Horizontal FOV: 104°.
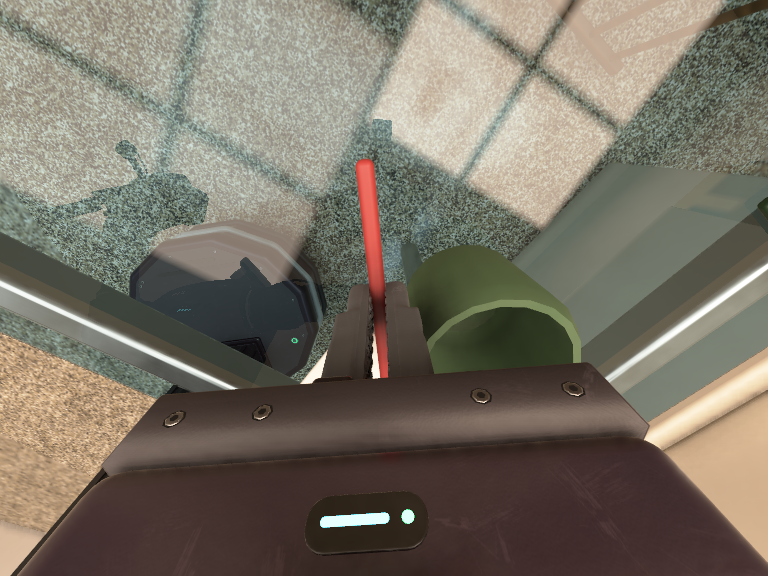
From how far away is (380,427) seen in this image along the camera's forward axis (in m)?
0.063

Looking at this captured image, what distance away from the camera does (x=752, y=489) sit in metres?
0.387

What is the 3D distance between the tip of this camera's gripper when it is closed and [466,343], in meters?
0.112

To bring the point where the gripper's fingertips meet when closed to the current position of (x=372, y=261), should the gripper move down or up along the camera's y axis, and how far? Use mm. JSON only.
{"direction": "up", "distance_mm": 19}

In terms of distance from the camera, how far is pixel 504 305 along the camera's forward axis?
0.472 feet

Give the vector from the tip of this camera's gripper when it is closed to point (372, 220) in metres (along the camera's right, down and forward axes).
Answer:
(-0.003, -0.036, -0.029)

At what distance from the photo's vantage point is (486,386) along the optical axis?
7.1 centimetres

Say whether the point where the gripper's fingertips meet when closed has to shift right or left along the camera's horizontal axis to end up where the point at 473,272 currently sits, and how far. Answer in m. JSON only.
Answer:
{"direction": "right", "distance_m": 0.053}

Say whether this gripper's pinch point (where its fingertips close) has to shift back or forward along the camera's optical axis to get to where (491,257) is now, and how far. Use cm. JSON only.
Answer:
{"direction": "forward", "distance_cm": 2.5}

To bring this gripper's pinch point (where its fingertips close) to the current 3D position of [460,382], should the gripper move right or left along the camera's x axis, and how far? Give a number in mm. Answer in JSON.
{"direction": "right", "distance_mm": 21}

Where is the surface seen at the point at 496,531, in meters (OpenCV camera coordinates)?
(0.017, 0.036, 0.044)

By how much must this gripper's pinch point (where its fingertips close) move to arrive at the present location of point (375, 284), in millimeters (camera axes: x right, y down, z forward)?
(-2, -8, -15)

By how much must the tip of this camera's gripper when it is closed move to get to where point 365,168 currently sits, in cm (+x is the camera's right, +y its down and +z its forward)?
(-0.5, -5.6, -3.9)

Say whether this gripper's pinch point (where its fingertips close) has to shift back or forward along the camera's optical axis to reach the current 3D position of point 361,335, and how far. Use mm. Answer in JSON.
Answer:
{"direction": "back", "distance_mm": 47}

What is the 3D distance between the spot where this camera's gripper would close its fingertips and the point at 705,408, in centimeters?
58.1

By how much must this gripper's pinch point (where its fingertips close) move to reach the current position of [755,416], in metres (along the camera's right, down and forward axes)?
(0.523, 0.174, 0.255)

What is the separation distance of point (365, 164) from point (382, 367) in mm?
108

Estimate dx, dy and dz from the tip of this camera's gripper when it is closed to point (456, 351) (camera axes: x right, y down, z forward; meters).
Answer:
(0.060, 0.044, 0.072)
